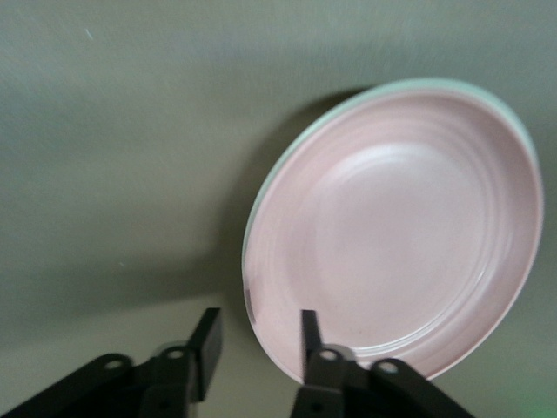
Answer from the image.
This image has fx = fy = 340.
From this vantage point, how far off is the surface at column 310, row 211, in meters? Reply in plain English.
Relative to the camera, the surface at column 310, row 211 sits at a depth of 0.188 m.
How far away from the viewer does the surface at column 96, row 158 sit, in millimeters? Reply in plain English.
The distance between the lens and the surface at column 96, row 158 is 168 mm.
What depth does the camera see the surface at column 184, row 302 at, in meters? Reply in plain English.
Measured from the camera, the surface at column 184, row 302 is 0.210 m away.
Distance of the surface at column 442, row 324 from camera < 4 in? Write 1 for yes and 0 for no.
0
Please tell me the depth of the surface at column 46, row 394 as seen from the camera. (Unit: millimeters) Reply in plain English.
The estimated depth of the surface at column 46, row 394 from the camera is 97 mm.
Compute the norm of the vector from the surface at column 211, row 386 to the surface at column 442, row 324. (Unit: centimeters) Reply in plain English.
Going straight from the surface at column 211, row 386 to the surface at column 442, row 324 covers 16.9 cm.
